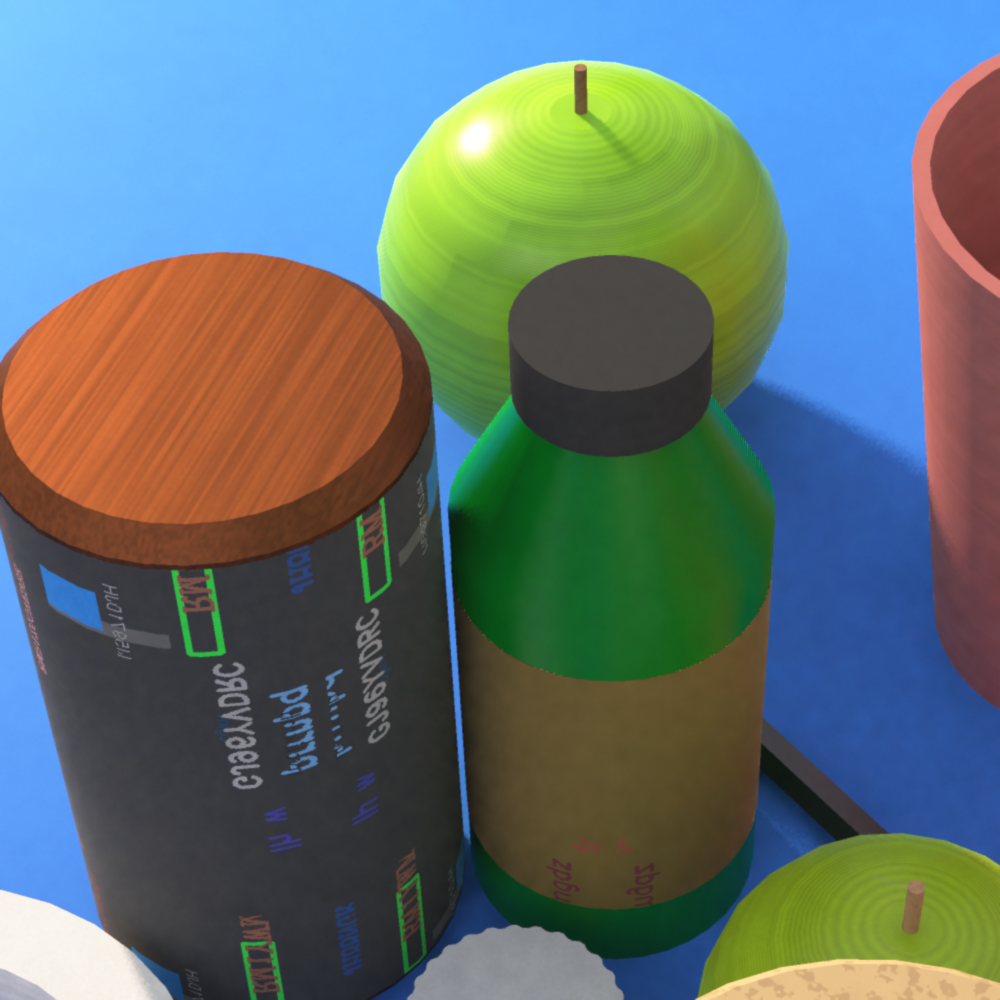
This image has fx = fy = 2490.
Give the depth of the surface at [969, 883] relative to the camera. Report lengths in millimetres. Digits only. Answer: 375
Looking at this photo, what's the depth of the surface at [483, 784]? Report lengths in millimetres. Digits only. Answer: 418
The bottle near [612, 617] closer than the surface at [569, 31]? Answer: Yes.
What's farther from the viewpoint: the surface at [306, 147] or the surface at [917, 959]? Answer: surface at [306, 147]
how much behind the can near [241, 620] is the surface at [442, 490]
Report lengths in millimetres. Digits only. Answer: 167
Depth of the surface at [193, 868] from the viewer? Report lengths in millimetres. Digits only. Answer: 391
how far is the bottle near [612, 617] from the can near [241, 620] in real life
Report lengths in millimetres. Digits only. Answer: 57
